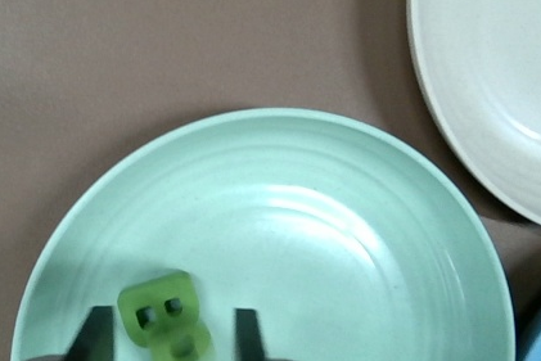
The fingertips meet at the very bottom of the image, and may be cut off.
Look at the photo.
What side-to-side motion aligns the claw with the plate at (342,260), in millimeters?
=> About 70 millimeters to the right.
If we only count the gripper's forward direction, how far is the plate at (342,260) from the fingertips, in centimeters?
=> About 5.2 centimeters, forward only.
